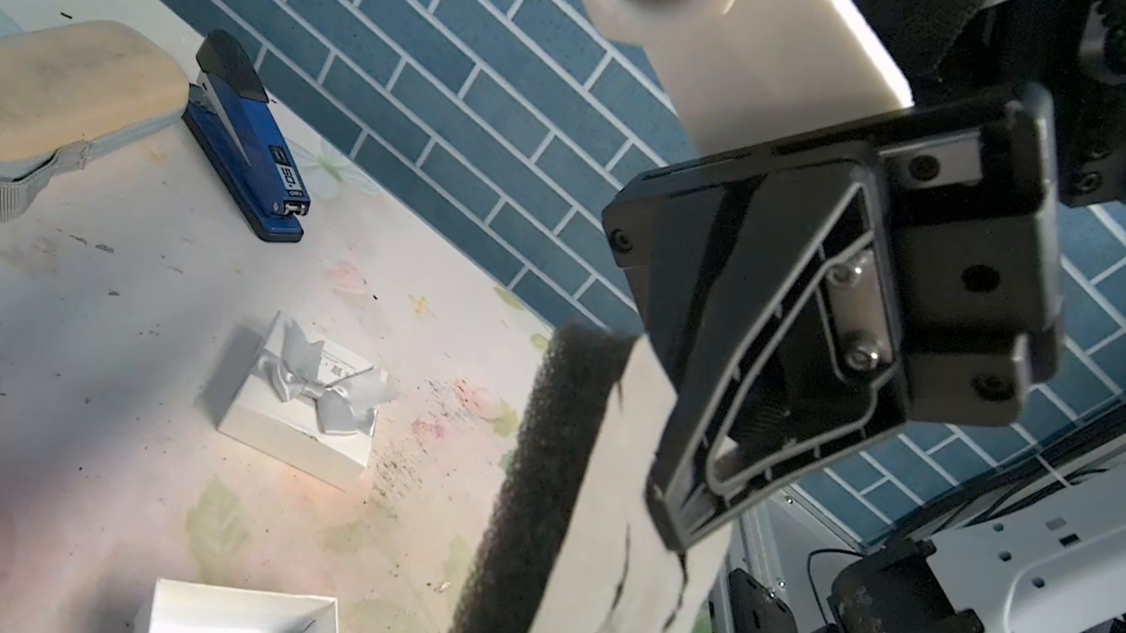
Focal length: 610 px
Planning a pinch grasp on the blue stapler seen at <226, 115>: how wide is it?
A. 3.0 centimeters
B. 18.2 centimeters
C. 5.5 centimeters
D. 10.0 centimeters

C. 5.5 centimeters

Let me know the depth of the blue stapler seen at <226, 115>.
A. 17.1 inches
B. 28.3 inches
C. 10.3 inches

A. 17.1 inches

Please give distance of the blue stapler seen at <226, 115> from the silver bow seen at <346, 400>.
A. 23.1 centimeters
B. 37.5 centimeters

A. 23.1 centimeters

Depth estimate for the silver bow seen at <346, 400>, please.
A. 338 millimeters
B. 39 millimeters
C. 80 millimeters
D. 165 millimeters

A. 338 millimeters

